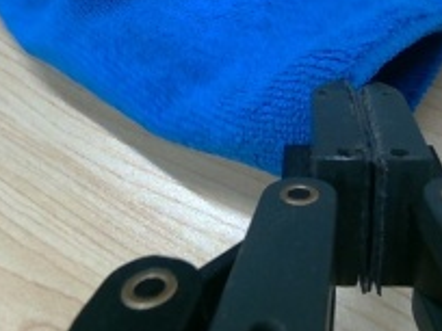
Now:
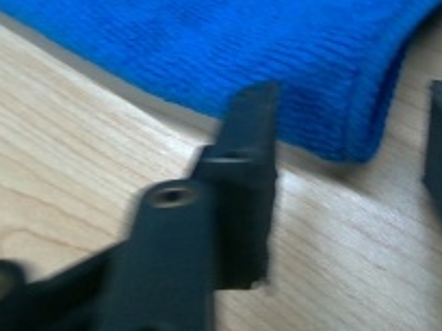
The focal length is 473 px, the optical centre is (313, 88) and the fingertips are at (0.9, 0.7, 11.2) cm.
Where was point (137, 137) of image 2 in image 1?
[154, 226]
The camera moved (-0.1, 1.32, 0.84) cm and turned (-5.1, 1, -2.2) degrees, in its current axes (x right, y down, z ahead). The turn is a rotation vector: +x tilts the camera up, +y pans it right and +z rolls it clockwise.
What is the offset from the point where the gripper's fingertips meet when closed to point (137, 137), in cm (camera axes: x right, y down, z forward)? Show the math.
Match in image 1: (154, 226)
Lens distortion: small
With the camera's turn undone = (154, 226) rotated by (5.1, -1, 2.2) degrees = (144, 176)
Shift in y = 176 − 137 = 39 px
Pixels from centre = 176 − 88 = 88 px
Depth = (focal length × move down − pixels from centre × move ahead) ÷ shift = (473 × 1.32 − 88 × 0.84) ÷ 39 = (624.36 − 73.92) ÷ 39 = 550.44 ÷ 39 = 14.1 cm
Right of the camera = (x − centre x) × depth ÷ focal length = (137 − 313) × 14.1 ÷ 473 = -5.2 cm
Down from the camera = (y − centre y) × depth ÷ focal length = (137 − 88) × 14.1 ÷ 473 = 1.5 cm
Offset = (right, down, depth) − fingertips = (-5.2, 1.5, 14.1) − (0.9, 0.7, 11.2) = (-6.1, 0.8, 2.9) cm
Would the fingertips close on that exact spot? no
